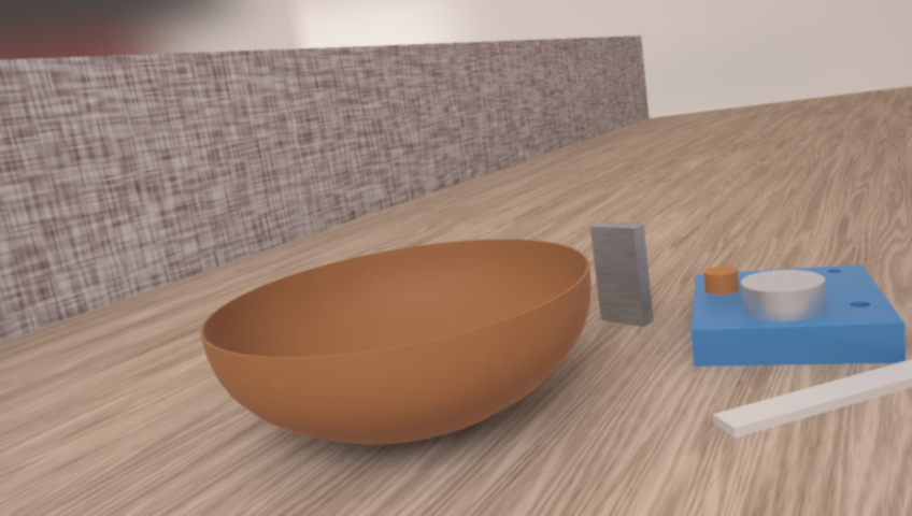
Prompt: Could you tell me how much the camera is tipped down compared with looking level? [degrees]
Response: 12

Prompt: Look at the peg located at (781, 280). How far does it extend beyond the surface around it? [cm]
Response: 1.3

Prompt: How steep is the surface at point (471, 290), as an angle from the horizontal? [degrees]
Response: 60

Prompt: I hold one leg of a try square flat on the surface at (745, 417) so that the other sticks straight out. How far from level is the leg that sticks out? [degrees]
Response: 90

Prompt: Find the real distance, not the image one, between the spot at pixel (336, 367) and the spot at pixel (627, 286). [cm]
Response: 19.7

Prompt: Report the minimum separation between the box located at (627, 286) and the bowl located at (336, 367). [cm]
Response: 4.7

